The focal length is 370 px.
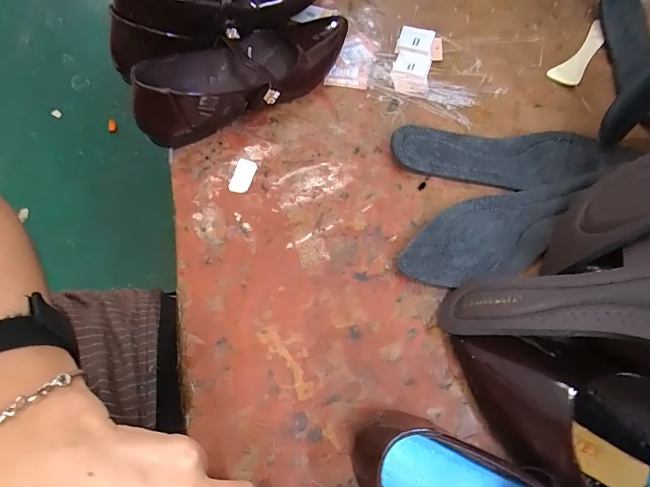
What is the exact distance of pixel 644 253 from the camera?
254mm

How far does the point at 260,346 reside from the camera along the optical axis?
0.982ft

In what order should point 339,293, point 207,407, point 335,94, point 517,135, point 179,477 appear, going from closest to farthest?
1. point 179,477
2. point 207,407
3. point 339,293
4. point 517,135
5. point 335,94

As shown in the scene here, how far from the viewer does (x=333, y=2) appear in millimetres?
525

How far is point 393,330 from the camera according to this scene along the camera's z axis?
0.306 metres

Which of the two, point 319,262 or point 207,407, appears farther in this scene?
point 319,262

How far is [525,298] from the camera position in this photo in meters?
0.271

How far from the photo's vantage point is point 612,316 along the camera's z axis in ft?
0.752

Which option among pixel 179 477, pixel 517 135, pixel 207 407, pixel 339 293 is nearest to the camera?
pixel 179 477

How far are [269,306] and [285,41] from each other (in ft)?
0.990

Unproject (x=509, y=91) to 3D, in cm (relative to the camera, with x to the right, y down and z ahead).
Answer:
(21.0, -17.3, 42.0)

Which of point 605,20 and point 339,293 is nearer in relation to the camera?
point 339,293

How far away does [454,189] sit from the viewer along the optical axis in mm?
366

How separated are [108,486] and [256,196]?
0.253 meters

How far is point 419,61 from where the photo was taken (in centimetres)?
44.2

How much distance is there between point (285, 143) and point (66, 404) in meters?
0.293

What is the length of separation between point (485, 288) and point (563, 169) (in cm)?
16.2

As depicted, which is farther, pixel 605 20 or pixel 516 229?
pixel 605 20

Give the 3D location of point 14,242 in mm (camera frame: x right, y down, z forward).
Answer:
(-218, -1, 260)

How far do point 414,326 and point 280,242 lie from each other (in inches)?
5.41

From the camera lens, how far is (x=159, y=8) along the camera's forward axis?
1.266ft

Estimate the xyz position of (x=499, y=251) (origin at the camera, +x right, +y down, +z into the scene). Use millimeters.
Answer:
(156, 7, 331)

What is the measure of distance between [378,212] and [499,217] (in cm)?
11.3
